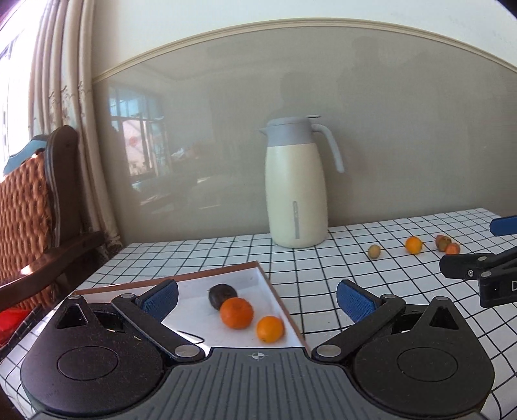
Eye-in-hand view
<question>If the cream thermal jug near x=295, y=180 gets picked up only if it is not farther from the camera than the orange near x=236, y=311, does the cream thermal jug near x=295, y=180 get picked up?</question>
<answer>no</answer>
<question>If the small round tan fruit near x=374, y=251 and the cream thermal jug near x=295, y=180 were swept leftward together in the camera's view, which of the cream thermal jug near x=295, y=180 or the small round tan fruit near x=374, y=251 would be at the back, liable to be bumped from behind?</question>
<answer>the small round tan fruit</answer>
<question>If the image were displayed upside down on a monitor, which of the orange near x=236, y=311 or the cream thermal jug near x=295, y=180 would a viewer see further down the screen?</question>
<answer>the cream thermal jug</answer>
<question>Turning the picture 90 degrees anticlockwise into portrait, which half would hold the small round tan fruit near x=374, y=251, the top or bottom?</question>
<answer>top</answer>
